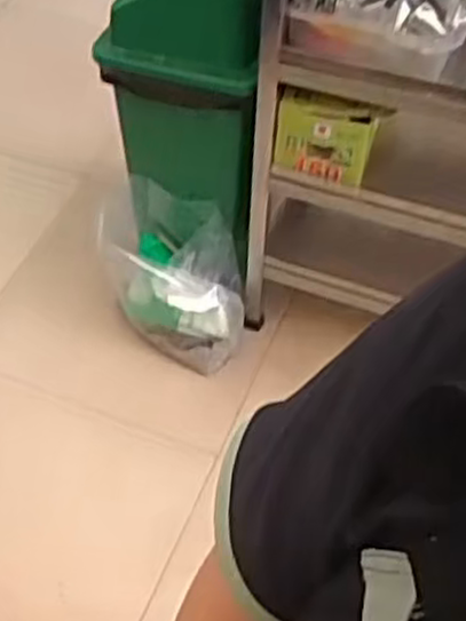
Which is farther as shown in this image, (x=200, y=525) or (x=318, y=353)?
(x=318, y=353)

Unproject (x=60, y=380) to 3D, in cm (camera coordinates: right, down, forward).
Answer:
(-35.8, 14.5, 172.4)

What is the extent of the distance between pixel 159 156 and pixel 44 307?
1.452 feet

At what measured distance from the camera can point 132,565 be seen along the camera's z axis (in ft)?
5.027

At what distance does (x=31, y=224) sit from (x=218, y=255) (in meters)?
0.697

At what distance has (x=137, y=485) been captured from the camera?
5.356 ft

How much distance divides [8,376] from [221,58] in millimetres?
749

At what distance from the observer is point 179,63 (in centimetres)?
138.8

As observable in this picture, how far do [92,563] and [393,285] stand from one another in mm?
755

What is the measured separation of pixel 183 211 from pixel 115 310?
0.310m

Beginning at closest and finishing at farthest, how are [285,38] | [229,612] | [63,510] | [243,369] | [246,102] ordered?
[229,612], [285,38], [246,102], [63,510], [243,369]

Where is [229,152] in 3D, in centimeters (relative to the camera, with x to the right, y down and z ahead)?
(-0.8, -27.5, 149.2)

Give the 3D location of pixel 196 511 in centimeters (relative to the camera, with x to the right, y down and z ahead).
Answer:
(-7.1, 38.5, 161.2)

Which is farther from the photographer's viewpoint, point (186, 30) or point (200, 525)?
point (200, 525)

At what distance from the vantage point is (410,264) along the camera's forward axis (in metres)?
1.607

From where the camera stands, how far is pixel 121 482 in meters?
1.630

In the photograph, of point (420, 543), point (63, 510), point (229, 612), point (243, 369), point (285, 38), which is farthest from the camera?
point (243, 369)

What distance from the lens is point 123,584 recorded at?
59.40 inches

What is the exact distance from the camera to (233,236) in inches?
64.24

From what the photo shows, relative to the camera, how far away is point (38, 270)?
1.789 meters

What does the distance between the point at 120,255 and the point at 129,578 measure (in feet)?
1.947

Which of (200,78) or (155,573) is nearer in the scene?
(200,78)

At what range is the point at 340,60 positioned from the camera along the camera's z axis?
4.153ft
